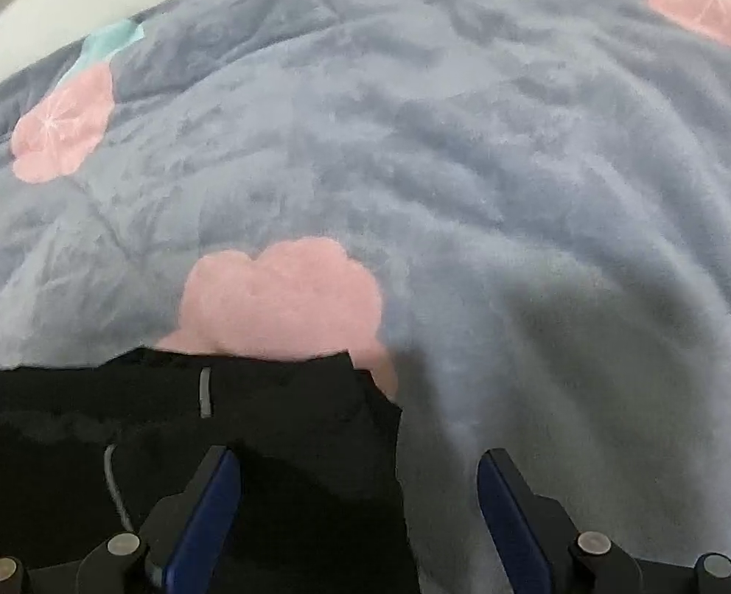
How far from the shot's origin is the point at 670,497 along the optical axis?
140 millimetres

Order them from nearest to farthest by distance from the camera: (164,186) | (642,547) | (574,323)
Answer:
(642,547) → (574,323) → (164,186)

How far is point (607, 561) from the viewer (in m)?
0.06

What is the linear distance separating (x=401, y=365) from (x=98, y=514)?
5.89 inches

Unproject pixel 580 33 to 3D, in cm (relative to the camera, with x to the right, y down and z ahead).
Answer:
(15.2, -19.2, 26.2)

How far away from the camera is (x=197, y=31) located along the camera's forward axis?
1.365 feet

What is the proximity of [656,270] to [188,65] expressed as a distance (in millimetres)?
460

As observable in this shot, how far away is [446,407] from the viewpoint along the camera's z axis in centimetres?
18.8

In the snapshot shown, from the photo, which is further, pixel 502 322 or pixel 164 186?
pixel 164 186

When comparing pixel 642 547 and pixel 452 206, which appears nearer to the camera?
pixel 642 547

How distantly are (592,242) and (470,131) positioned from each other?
4.03 inches

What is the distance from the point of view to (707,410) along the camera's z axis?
0.495 ft

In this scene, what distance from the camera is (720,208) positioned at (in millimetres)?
186

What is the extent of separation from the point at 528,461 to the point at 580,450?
0.87 inches

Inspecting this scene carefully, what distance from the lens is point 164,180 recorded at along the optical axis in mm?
335

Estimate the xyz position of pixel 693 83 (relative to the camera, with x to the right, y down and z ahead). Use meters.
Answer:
(0.208, -0.142, 0.212)

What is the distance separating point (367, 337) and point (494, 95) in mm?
177

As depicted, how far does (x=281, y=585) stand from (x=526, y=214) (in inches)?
7.96

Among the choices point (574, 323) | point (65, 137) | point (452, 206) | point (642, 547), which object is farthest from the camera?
point (65, 137)

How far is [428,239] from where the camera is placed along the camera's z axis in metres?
0.23

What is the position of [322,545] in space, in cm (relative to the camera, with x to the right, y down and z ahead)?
(-1.5, 8.4, 13.9)

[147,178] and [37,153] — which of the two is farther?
[37,153]

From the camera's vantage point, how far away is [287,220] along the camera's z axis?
0.27 m
